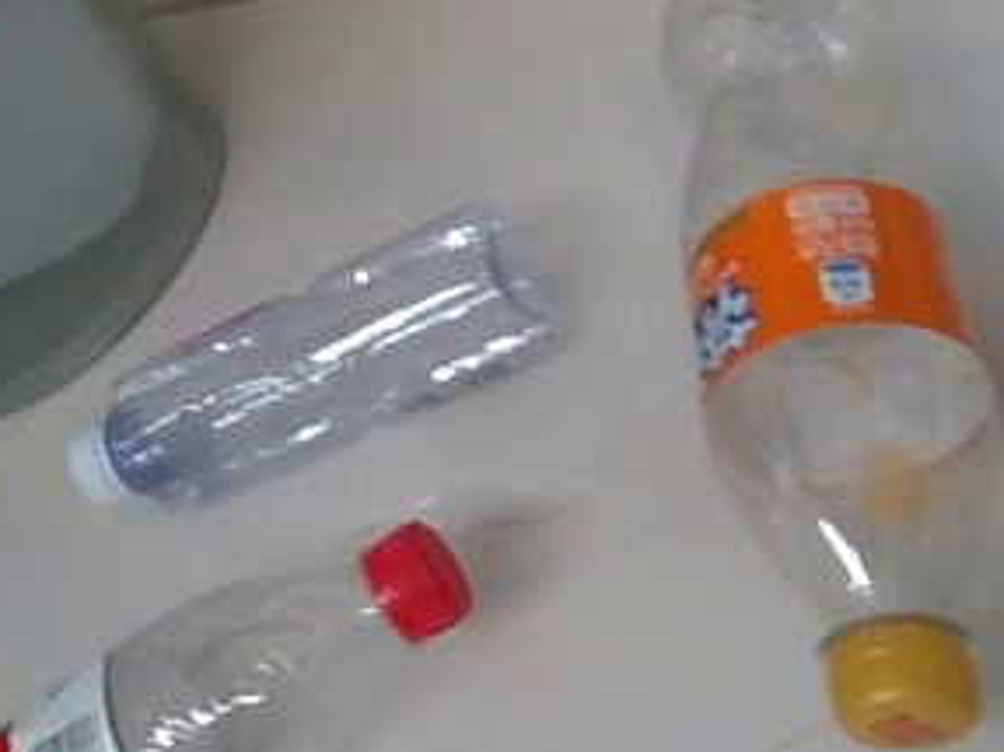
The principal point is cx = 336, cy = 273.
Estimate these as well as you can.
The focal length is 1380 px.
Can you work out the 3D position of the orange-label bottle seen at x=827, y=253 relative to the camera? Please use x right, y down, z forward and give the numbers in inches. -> (4.8, -0.2, 13.3)
